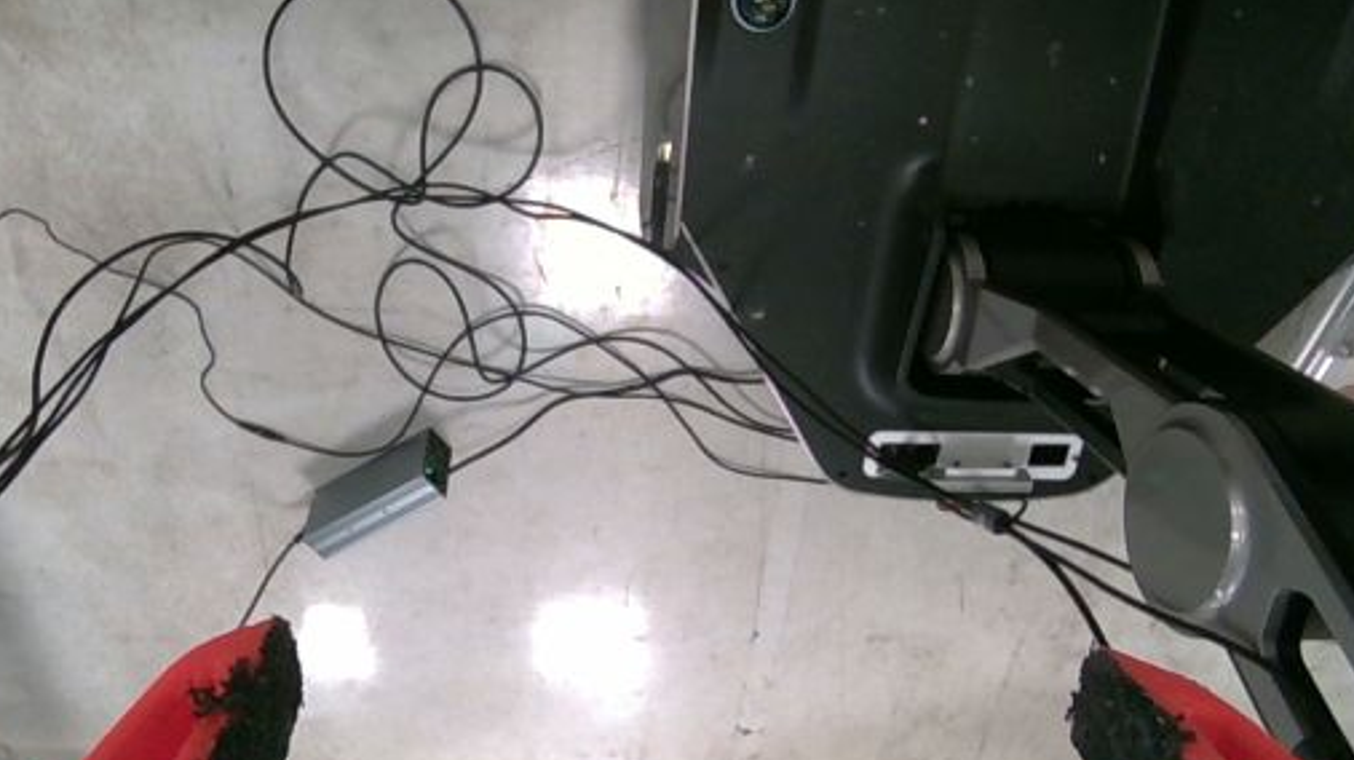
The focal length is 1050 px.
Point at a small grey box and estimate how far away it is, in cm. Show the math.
Location: (400, 480)
Edges: (306, 530), (447, 454)
Size in the image = √((447 - 306)² + (530 - 454)²) = 160 px
True size ≈ 21.1 cm
Distance from the camera = focal length · true size / size in the image = 1050 · 21.1 / 160 = 138.5 cm
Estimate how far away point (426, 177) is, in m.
1.17
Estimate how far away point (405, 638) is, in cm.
166.1
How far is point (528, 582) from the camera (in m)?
1.59
